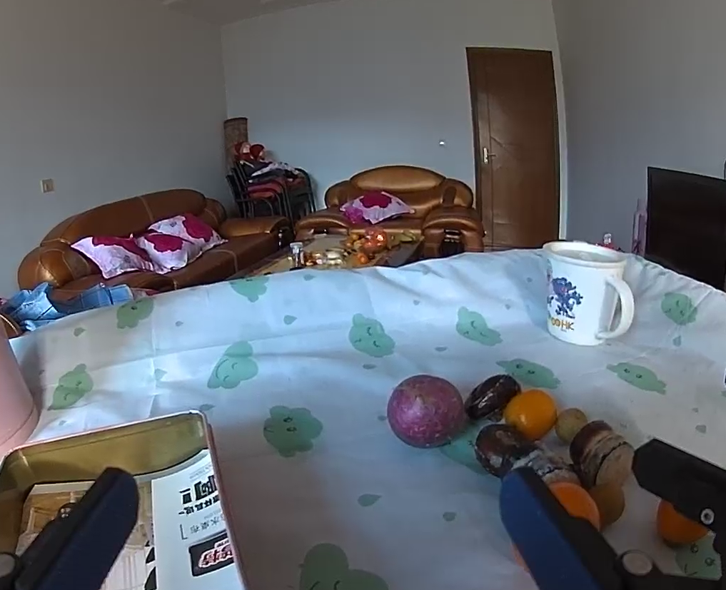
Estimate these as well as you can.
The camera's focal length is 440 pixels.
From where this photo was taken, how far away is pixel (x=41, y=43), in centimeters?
That's 202.3 centimeters.
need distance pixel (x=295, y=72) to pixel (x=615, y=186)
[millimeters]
Around 3265 millimeters.
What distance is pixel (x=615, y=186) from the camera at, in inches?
Roughly 113.2 inches.
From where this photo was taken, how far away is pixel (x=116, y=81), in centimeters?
Roughly 280.8 centimeters from the viewpoint.
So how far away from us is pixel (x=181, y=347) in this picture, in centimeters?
Its depth is about 41.6 centimeters.
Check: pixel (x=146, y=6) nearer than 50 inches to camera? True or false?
False.
